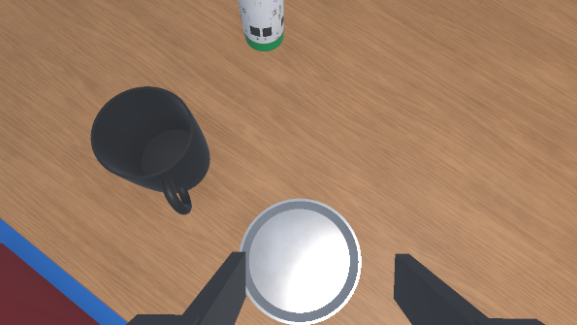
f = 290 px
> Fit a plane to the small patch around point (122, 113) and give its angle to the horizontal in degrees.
Roughly 89 deg
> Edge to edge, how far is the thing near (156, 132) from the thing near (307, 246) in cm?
Roughly 6.1 cm
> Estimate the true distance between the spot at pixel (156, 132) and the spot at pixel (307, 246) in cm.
Roughly 22.5 cm
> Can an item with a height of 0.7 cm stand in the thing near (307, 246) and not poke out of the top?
Yes
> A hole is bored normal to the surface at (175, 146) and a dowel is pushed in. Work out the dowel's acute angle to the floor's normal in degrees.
Roughly 0 deg
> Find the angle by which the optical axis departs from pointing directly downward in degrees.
Roughly 19 deg
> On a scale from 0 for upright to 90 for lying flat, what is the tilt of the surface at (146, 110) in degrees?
Roughly 2 deg
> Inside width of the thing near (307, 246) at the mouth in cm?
Roughly 12.4 cm
